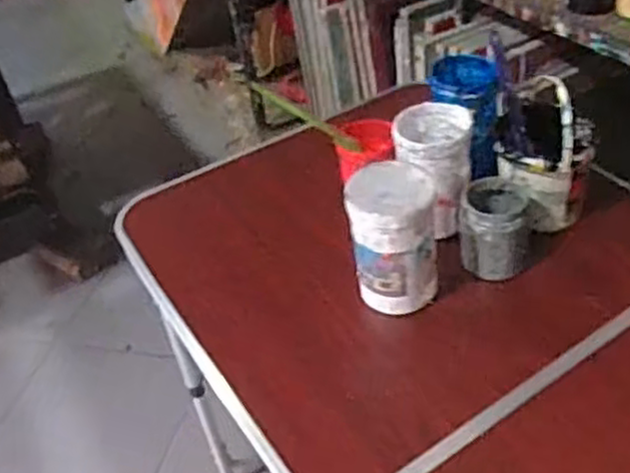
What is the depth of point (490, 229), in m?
0.85
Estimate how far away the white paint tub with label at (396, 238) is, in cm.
81.7
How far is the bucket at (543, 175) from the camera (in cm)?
91.1
